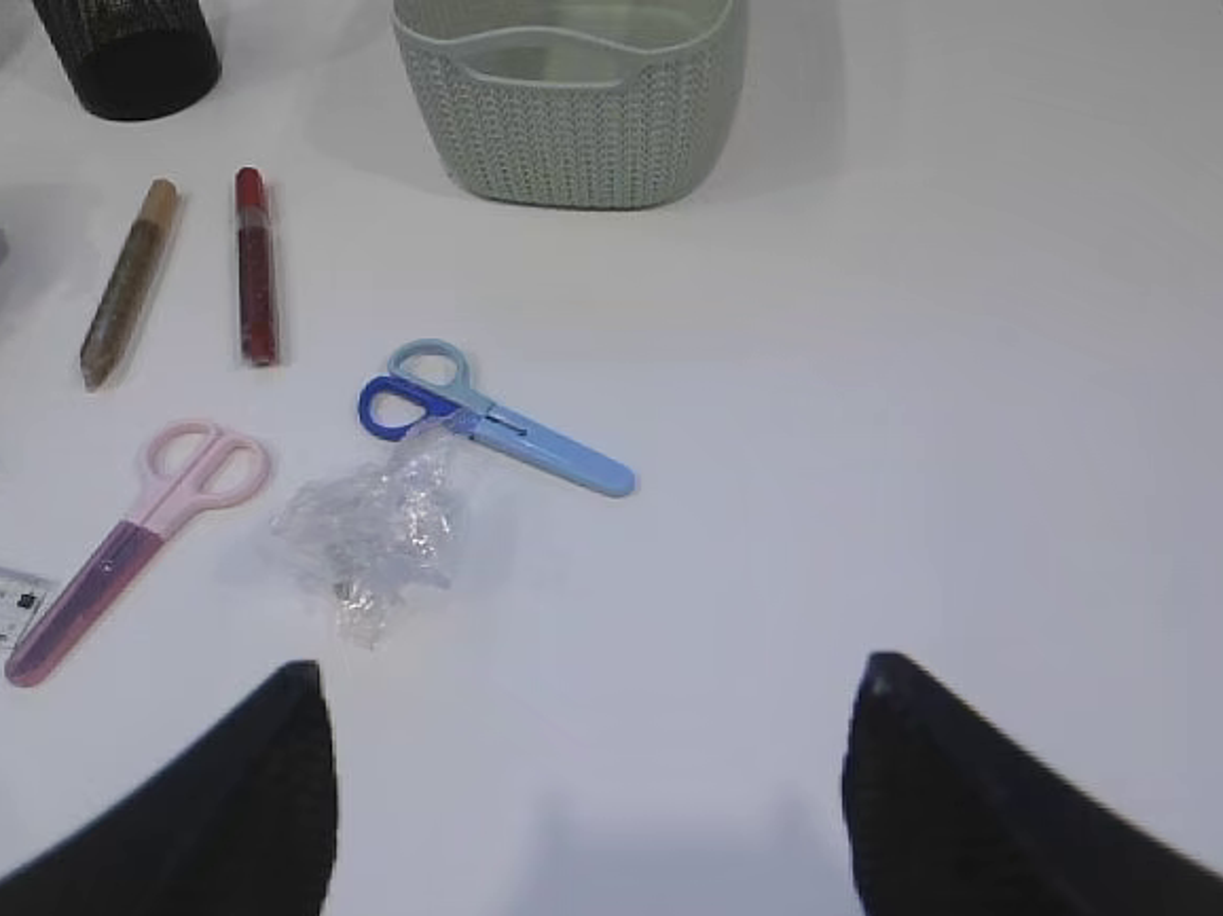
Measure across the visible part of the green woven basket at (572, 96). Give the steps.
Actual size ≈ 14.7 cm
Edges: (420, 105), (735, 105)
Size in the image = 735 - 420 = 315 px
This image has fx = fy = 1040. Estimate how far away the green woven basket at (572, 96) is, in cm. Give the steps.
Depth = focal length · actual size / size in the image = 1040 · 14.7 / 315 = 48.5 cm
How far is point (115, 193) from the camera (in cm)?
53.2
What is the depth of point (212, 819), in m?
0.086
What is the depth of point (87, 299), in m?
0.485
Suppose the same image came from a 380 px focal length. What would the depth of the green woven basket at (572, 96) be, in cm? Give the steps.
Depth = focal length · actual size / size in the image = 380 · 14.7 / 315 = 17.7 cm
